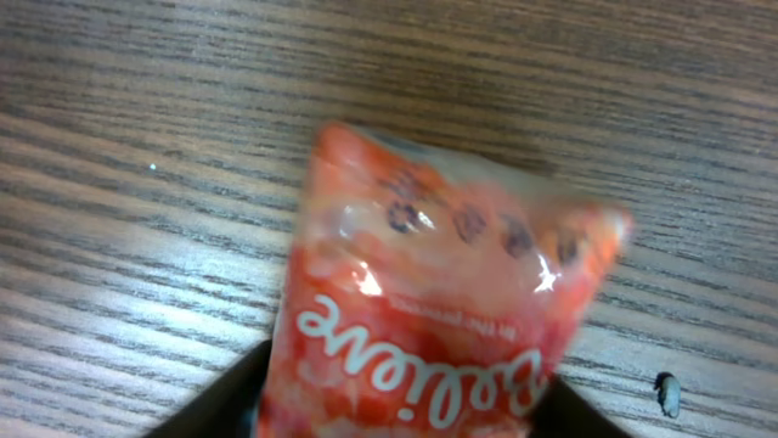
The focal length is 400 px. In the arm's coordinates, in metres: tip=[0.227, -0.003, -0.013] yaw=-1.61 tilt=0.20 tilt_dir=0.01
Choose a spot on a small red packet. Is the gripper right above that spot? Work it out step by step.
Small red packet: at (452, 254)
Where the gripper would land: (386, 349)
Error right in the picture ≈ 0.012 m
Error up in the picture ≈ 0.033 m
Picture right, in the arm's axes = (cos(yaw), sin(yaw)) = (cos(-1.61), sin(-1.61)) = (-0.039, -0.999)
Picture up, in the arm's axes = (-sin(yaw), cos(yaw)) = (0.999, -0.039)
Move = error right · picture right + error up · picture up = 0.012 · (-0.039, -0.999) + 0.033 · (0.999, -0.039) = (0.032, -0.013) m
Goal = tip + move = (0.227, -0.003) + (0.032, -0.013) = (0.259, -0.016) m
Length of the move = √(0.032² + (-0.013)²) = 0.035 m
Lined up (within 0.02 m)? 0.035 ≥ 0.02, so no
